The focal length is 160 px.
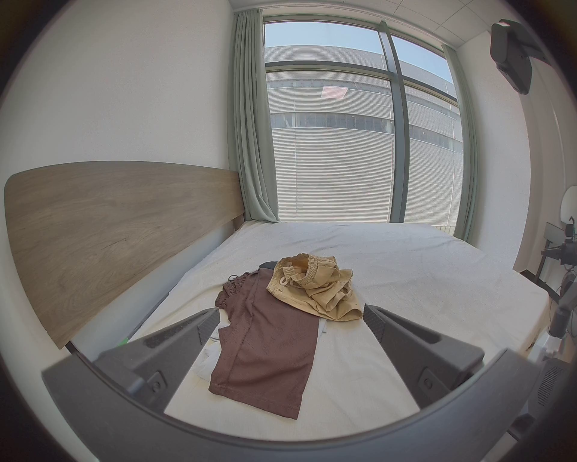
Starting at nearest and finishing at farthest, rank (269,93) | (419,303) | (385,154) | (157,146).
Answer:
(419,303) → (157,146) → (269,93) → (385,154)

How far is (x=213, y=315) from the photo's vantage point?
83 mm

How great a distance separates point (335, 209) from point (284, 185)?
1.875 feet

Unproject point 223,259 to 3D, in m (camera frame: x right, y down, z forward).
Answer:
(-0.319, 0.139, 0.729)

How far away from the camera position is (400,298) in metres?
0.448

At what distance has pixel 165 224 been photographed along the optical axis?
1.732 ft

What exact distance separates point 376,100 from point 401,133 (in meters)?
0.445

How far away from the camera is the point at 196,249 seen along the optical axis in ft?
2.525

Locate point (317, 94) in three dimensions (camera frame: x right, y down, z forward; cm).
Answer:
(29.1, -135.1, 121.6)

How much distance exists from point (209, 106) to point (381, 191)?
1740 millimetres

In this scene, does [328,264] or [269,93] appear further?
[269,93]

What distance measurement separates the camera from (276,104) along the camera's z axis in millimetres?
1256

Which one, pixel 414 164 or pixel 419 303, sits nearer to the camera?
pixel 419 303

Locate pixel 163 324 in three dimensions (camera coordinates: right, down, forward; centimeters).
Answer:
(-36.2, 27.1, 33.2)

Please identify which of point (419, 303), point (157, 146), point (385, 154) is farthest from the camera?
point (385, 154)

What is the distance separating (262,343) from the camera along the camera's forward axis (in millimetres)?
299

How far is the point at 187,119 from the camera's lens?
0.656 m

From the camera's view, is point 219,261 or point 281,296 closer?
point 281,296

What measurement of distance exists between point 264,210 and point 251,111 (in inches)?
35.36

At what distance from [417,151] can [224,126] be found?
1.915 m

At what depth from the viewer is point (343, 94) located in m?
1.206

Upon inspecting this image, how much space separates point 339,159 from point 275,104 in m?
0.829

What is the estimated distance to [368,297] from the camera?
47.4 centimetres
